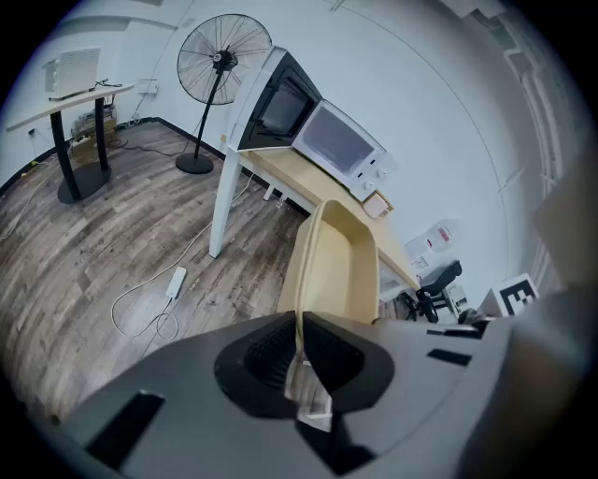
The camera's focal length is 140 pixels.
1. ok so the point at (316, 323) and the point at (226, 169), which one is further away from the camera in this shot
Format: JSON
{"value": "point at (226, 169)"}
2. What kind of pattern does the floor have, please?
A wood-plank grain pattern.
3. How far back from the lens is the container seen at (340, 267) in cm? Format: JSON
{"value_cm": 18.8}
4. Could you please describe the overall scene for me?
This is a wide, fisheye view of a room with pale walls, seen from just behind a dark gripper that is at a yellowish bin. Beyond it, a table holds two microwave-like appliances, with a black fan and a smaller table further back. A white power strip and its cord lie on the floor, and a black office chair is off to the right.
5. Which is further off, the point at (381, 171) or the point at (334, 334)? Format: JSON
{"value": "point at (381, 171)"}
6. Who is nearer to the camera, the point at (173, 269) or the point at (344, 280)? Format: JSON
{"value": "point at (344, 280)"}
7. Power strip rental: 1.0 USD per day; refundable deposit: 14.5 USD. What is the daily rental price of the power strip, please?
1.0 USD per day.
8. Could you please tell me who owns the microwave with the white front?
Sorry, the photo can't show that.
